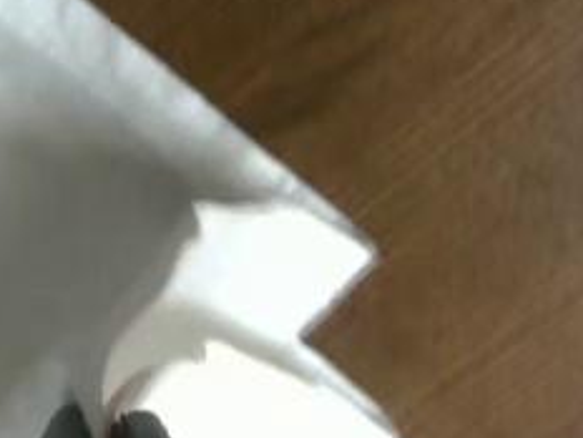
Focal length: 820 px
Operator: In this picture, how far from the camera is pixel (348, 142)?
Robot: 8.3 in
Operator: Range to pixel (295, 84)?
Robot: 8.2 in
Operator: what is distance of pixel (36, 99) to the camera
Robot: 8.6 in
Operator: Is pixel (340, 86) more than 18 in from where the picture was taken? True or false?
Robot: False
